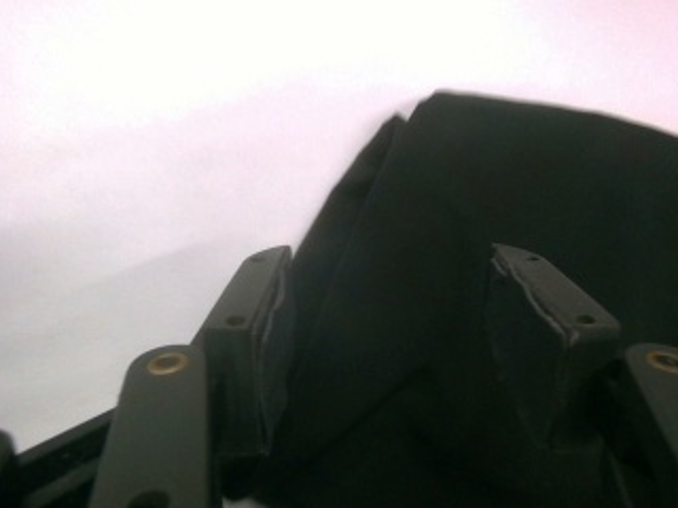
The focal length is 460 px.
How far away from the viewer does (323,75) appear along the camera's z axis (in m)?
0.176

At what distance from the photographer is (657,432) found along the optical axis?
0.182 ft

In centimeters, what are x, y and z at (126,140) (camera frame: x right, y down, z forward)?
(-6.8, -3.6, 14.7)

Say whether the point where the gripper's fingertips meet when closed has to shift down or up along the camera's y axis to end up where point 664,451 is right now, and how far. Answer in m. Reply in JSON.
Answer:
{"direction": "down", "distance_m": 0.017}

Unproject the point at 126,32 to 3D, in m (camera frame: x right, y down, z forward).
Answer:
(-0.079, -0.082, 0.168)

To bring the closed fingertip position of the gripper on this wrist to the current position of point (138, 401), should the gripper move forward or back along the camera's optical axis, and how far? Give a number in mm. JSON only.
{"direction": "back", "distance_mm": 52}

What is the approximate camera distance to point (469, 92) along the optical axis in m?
0.186

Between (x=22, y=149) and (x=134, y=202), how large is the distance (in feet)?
0.127

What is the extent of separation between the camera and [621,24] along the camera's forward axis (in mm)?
228

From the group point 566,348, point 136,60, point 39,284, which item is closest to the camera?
point 566,348

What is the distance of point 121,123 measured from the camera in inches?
5.91

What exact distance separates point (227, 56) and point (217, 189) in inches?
2.38

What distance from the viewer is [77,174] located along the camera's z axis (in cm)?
13.9

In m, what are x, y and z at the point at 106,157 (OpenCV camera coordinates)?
(-0.073, -0.030, 0.143)

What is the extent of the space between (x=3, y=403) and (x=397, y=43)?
182 mm

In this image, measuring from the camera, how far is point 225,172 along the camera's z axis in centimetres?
14.8

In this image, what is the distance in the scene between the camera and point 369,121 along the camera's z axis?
0.169 metres

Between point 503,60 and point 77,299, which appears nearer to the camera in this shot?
point 77,299

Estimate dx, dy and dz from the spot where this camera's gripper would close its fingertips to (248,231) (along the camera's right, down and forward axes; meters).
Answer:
(-0.039, -0.013, 0.028)

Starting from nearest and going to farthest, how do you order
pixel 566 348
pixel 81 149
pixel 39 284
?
pixel 566 348
pixel 39 284
pixel 81 149

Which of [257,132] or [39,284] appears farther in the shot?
[257,132]

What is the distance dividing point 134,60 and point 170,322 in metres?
0.100

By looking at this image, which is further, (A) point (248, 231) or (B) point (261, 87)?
(B) point (261, 87)

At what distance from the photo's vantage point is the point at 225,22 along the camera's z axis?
0.590ft

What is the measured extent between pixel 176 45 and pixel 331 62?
0.058 m

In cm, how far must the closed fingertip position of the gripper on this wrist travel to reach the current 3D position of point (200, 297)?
5.3
